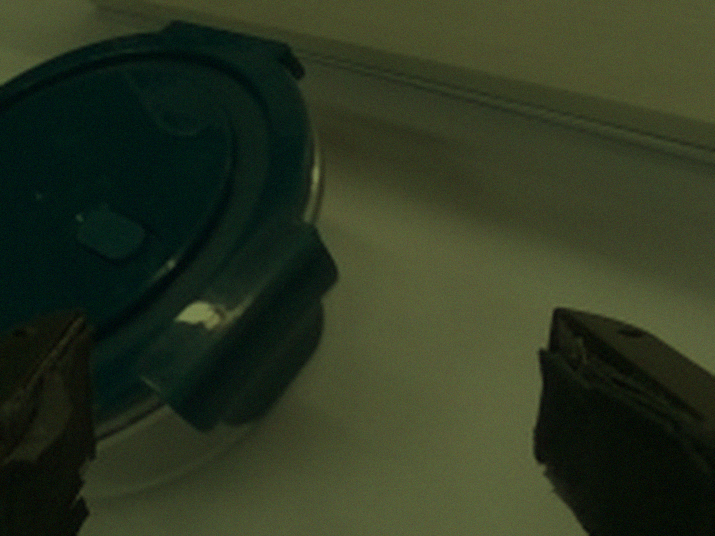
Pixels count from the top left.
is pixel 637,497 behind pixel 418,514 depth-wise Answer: no
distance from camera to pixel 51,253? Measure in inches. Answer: 6.8in
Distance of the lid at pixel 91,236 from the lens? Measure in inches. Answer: 6.7in
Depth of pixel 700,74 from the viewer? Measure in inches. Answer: 9.3in
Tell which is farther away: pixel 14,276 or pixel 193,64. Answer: pixel 193,64
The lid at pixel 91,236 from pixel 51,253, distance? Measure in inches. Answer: 0.5in
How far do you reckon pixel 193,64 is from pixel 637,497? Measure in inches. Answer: 6.7in
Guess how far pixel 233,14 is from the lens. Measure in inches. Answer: 12.8in
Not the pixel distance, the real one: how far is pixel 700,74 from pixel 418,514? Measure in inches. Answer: 6.2in
